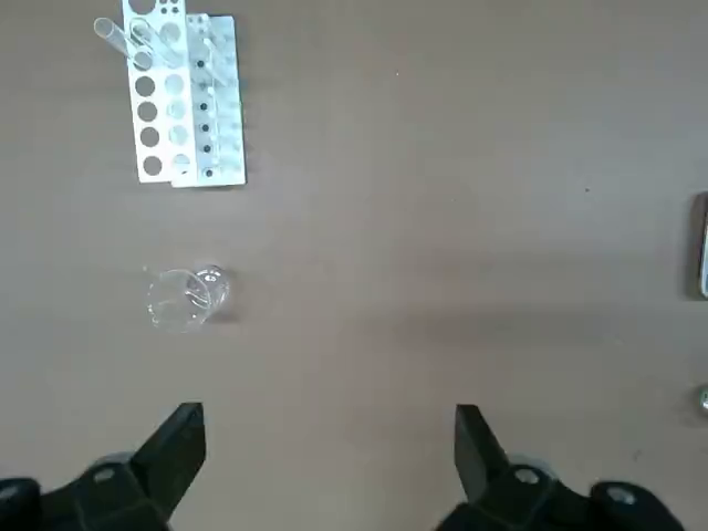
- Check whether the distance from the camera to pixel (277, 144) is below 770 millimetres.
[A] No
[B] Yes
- B
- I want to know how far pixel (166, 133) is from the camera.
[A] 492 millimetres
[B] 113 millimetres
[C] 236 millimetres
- A
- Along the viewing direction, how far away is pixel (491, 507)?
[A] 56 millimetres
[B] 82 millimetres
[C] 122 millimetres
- B
